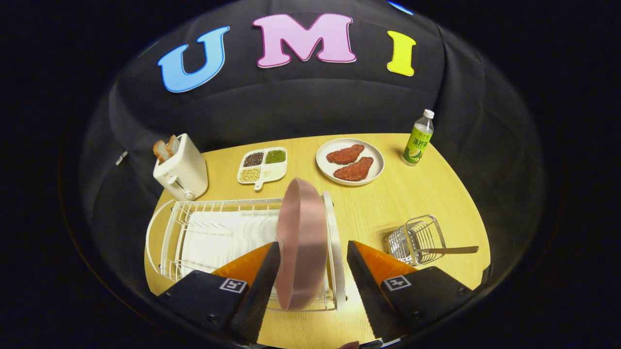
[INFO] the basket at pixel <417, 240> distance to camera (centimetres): 26.4
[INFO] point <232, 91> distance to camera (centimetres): 42.3
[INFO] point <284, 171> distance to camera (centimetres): 44.4
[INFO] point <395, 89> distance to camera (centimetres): 50.6
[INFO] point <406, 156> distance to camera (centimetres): 45.1
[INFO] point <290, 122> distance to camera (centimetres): 58.4
